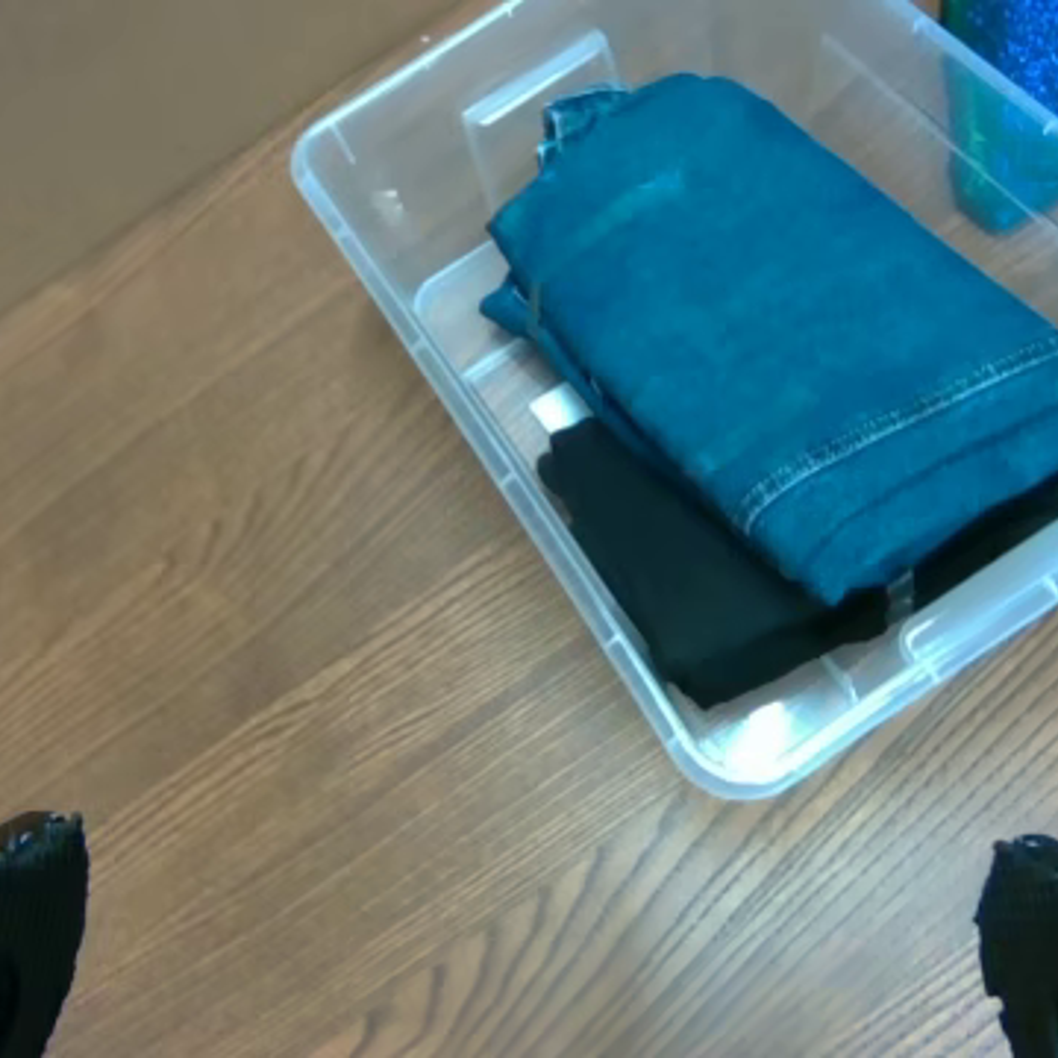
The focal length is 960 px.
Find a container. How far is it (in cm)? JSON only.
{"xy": [409, 163], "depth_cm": 51.1}
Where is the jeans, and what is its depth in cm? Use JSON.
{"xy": [862, 398], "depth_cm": 39.8}
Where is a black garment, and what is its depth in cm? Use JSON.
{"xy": [730, 621], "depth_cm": 40.6}
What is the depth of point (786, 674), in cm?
42.6
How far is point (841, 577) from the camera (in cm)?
36.3
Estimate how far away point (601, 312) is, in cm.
46.1
